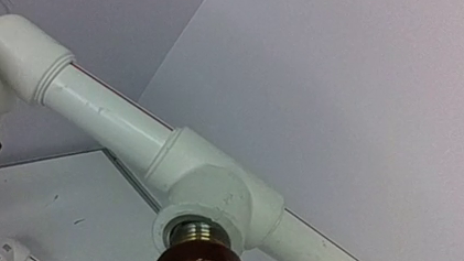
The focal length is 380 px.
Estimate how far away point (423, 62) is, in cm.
53.5
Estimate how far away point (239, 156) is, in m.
0.730
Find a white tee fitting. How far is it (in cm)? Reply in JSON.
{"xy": [205, 184], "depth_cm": 16.0}
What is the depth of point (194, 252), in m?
0.107
